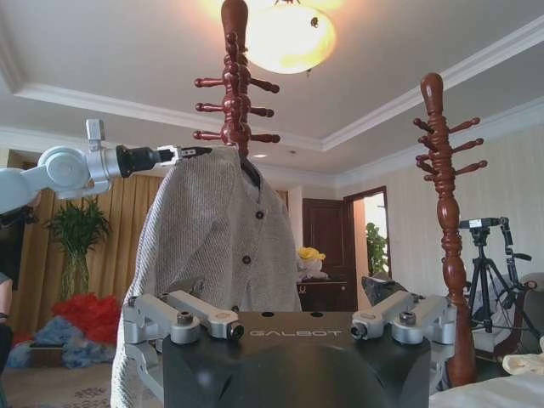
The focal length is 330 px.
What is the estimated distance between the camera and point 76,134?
13.177 ft

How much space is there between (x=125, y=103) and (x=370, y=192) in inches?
142.49

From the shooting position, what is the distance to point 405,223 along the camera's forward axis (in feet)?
14.771

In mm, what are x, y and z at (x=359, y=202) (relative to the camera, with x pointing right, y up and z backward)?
(1514, 62, -5546)

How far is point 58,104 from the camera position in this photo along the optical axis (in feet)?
10.636

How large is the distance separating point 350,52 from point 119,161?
8.042ft

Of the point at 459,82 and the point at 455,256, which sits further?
the point at 459,82

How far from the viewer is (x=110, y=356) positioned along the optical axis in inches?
131.58

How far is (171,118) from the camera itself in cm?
367.0

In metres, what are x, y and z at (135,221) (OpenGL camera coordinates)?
(-1.958, -0.222, -4.902)

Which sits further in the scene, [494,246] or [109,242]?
[109,242]

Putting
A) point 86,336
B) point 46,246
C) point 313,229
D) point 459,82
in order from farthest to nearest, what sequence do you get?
point 313,229 > point 46,246 > point 86,336 > point 459,82

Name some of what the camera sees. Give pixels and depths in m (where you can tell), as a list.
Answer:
- stand (235,76): 0.946 m
- black clothes hanger (252,175)

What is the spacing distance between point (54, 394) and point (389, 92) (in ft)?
12.725

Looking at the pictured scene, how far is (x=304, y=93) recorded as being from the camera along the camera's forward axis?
3.266 meters

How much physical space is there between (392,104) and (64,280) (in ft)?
14.696

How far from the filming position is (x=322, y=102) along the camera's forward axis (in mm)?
3444

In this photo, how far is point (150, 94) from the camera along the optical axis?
330.0cm
